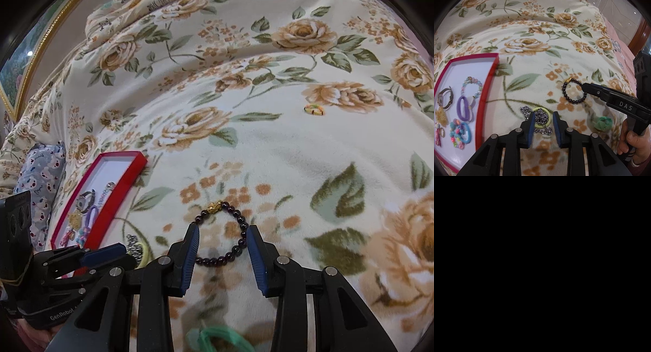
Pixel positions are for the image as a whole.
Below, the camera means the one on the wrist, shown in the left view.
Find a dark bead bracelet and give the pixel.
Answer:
(240, 235)

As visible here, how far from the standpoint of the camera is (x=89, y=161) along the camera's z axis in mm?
473

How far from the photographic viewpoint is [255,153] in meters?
0.185

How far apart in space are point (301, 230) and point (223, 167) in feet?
0.369

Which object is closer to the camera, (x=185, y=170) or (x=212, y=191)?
(x=212, y=191)

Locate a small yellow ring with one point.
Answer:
(314,110)

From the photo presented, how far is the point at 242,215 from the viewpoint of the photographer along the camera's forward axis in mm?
149

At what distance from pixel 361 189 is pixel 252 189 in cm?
10.8

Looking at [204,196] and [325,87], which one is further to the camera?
[325,87]

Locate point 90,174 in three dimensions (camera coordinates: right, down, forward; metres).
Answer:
(-0.344, -0.029, 0.345)

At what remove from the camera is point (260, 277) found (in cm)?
7.5

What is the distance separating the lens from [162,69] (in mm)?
385

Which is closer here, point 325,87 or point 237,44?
point 325,87

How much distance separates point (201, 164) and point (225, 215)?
81 millimetres

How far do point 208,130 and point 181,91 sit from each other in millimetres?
241

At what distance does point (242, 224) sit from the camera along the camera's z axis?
143 millimetres

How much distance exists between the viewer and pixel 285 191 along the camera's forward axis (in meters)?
0.147

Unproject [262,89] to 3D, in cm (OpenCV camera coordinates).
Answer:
(7.8, -18.0, 27.0)

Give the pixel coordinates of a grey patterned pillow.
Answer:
(41, 184)

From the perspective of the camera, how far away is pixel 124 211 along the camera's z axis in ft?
0.748
